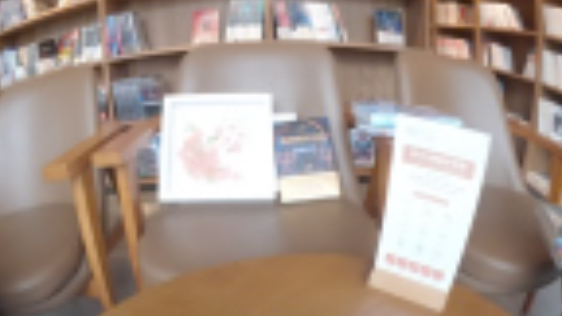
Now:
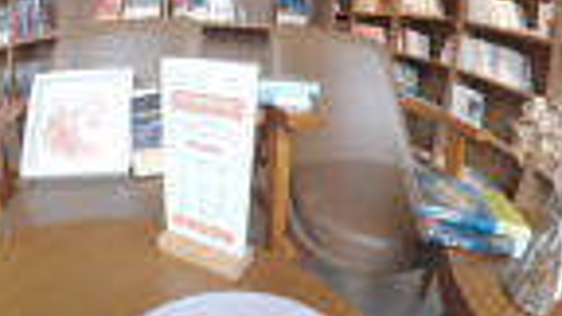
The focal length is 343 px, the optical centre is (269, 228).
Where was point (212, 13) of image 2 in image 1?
[315, 32]
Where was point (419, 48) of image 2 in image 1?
[502, 61]
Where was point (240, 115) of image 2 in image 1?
[469, 174]
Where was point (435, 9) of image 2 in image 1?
[514, 22]
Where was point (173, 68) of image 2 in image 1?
[407, 126]
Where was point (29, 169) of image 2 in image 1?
[167, 193]
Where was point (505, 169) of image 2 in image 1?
out of view
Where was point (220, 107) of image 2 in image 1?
[451, 166]
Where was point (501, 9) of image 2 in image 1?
out of view
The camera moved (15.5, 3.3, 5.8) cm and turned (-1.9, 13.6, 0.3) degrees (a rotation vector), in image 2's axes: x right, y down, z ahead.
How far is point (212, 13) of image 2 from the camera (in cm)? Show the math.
Same point in image 1: (315, 32)
Lens distortion: too large to triangulate
Estimated depth ≈ 149.2 cm
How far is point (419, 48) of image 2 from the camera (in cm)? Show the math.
Same point in image 1: (502, 61)
Lens distortion: too large to triangulate
Estimated depth ≈ 240.1 cm
